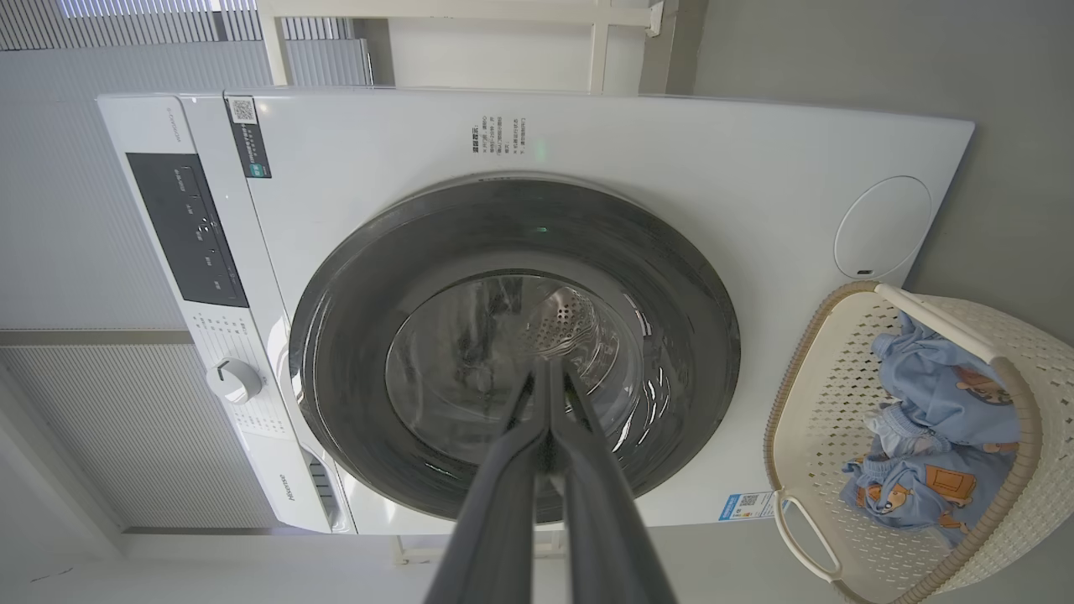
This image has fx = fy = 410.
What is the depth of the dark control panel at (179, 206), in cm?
37.6
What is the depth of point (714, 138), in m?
0.350
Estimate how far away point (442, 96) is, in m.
0.326
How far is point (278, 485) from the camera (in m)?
0.536
